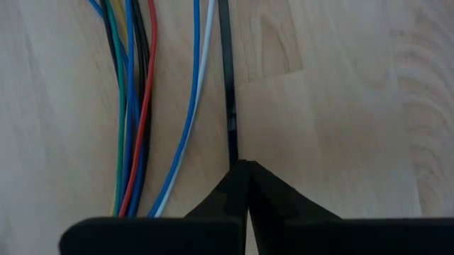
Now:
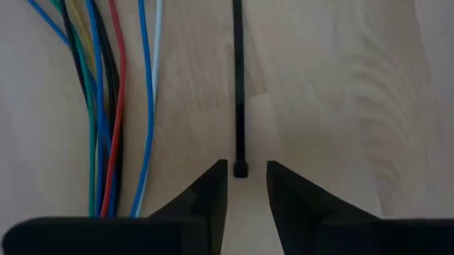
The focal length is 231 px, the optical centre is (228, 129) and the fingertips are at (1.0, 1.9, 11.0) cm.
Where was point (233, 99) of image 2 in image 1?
[266, 75]
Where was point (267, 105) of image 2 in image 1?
[301, 85]
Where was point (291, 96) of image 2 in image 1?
[328, 76]
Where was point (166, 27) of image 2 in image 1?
out of view
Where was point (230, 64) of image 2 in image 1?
[264, 36]
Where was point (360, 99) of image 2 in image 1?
[406, 81]
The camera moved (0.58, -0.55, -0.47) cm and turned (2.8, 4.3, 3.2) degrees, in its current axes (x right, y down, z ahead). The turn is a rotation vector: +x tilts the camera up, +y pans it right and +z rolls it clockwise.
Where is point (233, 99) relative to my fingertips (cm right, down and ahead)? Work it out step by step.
Match in image 1: (266, 75)
Lens distortion: small
Without the rotation = (266, 75) rotated by (-2.8, -4.3, -3.2) degrees = (245, 86)
Parallax in y = 86 - 99 = -13 px
Pixels from centre = 86 - 129 = -43 px
Depth = (focal length * move down - pixels from centre * move ahead) / parallax = (231 * (-0.55) - (-43) * (-0.47)) / (-13) = (-127.05 - 20.21) / (-13) = -147.26 / (-13) = 11.3 cm
Right of the camera = (x - centre x) * depth / focal length = (233 - 228) * 11.3 / 231 = 0.2 cm
Down from the camera = (y - centre y) * depth / focal length = (99 - 129) * 11.3 / 231 = -1.5 cm
Offset = (right, down, depth) - fingertips = (0.2, -1.5, 11.3) - (1.0, 1.9, 11.0) = (-0.8, -3.4, 0.3) cm
Is that point where the fingertips would close? no
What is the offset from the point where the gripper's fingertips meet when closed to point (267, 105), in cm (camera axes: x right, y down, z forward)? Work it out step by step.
Match in image 1: (301, 85)
Lens distortion: small
Without the rotation = (301, 85) rotated by (-2.8, -4.3, -3.2) degrees = (280, 94)
Parallax in x = 280 - 267 = 13 px
Pixels from centre = 280 - 228 = 52 px
Depth = (focal length * move right - pixels from centre * move ahead) / parallax = (231 * 0.58 - 52 * (-0.47)) / 13 = (133.98 - (-24.44)) / 13 = 158.42 / 13 = 12.2 cm
Right of the camera = (x - centre x) * depth / focal length = (267 - 228) * 12.2 / 231 = 2.1 cm
Down from the camera = (y - centre y) * depth / focal length = (105 - 129) * 12.2 / 231 = -1.3 cm
Offset = (right, down, depth) - fingertips = (2.1, -1.3, 12.2) - (1.0, 1.9, 11.0) = (1.1, -3.2, 1.2) cm
Is that point where the fingertips would close? no
